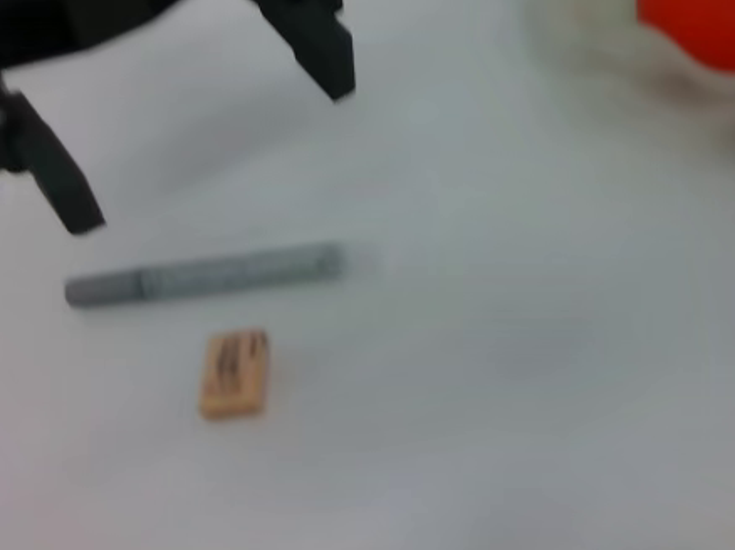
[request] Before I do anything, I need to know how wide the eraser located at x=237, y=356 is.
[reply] A gripper closing on the eraser located at x=237, y=356 needs an opening of about 0.9 inches.
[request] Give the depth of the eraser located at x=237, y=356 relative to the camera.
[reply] Relative to the camera, the eraser located at x=237, y=356 sits at a depth of 15.0 inches.
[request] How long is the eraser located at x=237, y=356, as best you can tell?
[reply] Lengthwise, the eraser located at x=237, y=356 comes in at around 1.3 inches.
